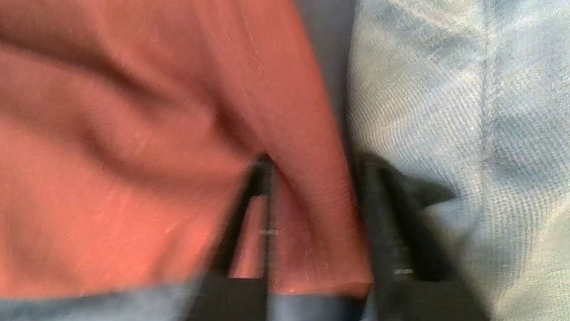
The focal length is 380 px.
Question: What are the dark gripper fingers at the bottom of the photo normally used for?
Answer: Grasping and holding objects

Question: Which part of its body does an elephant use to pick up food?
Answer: Its trunk

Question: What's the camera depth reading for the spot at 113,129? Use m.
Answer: 0.135

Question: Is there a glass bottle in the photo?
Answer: No, there isn't.

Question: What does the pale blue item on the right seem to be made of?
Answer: It seems to be made of woven fabric, like denim.

